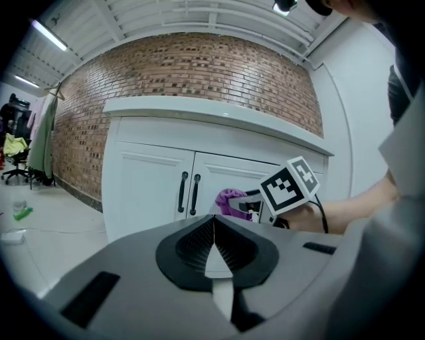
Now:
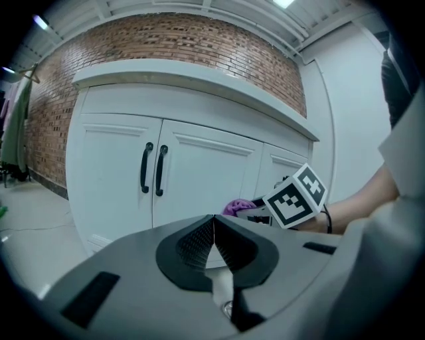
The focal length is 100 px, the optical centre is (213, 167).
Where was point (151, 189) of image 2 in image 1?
[185, 209]
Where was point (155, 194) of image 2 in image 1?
[189, 213]
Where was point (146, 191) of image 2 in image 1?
[181, 211]
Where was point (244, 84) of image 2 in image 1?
[261, 115]
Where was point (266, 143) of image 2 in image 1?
hidden
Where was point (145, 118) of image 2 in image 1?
[180, 151]
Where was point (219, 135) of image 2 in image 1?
[243, 164]
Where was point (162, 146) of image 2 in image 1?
[196, 175]
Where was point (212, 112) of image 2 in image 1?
[236, 144]
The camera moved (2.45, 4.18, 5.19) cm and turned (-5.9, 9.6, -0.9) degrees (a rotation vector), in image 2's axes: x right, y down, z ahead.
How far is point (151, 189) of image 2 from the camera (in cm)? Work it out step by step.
Match in image 1: (185, 209)
Lens distortion: too large to triangulate
Estimated depth ≈ 22.2 cm
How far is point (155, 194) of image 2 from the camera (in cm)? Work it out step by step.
Match in image 1: (189, 213)
Lens distortion: too large to triangulate
Estimated depth ≈ 22.5 cm
